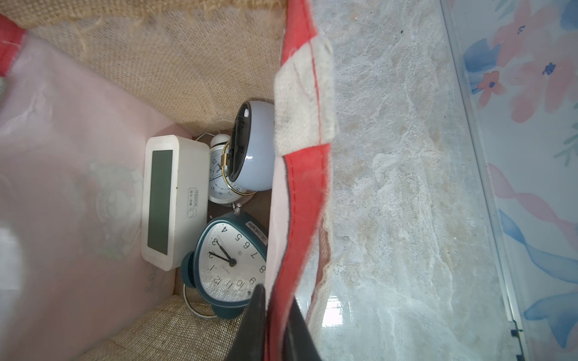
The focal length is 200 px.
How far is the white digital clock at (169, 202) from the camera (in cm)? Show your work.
Physical size ~ 7.9 cm
Opposite edges: (142, 201), (207, 204)
Size in pixels = sqrt((207 - 142)**2 + (204 - 201)**2) = 65 px
Depth = focal length * physical size / size in pixels = 200 * 7.9 / 65 = 24.3 cm
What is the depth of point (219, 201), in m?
0.281
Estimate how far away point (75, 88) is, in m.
0.157
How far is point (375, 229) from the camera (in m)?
0.309
